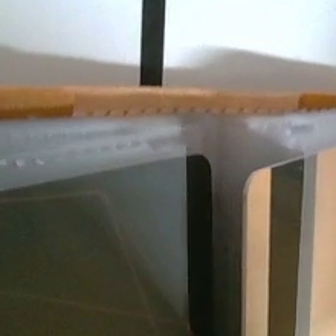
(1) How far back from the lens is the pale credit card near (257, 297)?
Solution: Approximately 8.1 cm.
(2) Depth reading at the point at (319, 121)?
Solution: Around 9.0 cm.
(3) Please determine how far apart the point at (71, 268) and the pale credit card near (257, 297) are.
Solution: Close to 2.7 cm.
